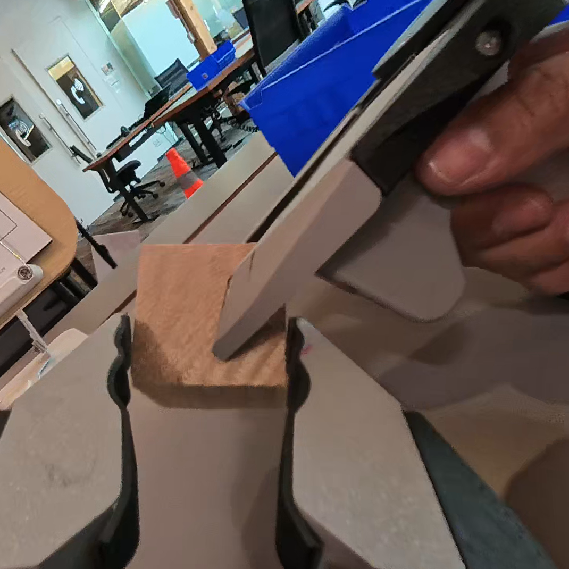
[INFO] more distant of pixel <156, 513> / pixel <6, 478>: pixel <156, 513>
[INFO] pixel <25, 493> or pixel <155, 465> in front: pixel <25, 493>
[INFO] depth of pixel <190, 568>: 171 mm
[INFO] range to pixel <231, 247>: 145 mm
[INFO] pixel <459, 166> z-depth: 130 mm
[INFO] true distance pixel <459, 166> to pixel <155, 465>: 217 mm
